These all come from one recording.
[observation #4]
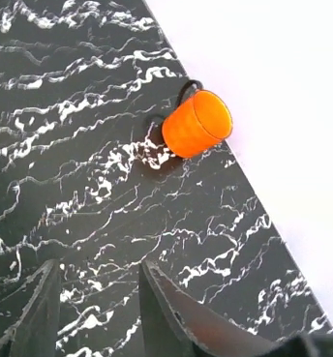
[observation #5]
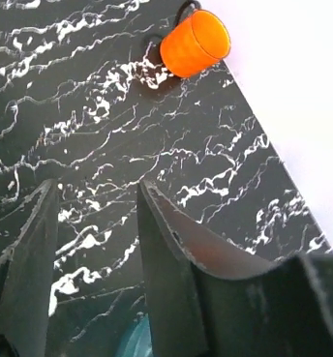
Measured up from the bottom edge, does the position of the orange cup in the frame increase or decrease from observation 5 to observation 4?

Decrease.

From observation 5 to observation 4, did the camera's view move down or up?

Up.

